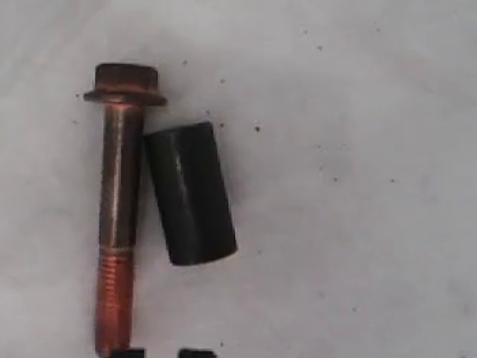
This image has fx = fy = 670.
Check the length of the black cylindrical sleeve at pixel (192, 193). -> 0.033 meters
width of the black cylindrical sleeve at pixel (192, 193)? -> 0.017 meters
The coppery bolt at pixel (117, 230) and the white cloth at pixel (427, 334): distance? -> 0.092 meters
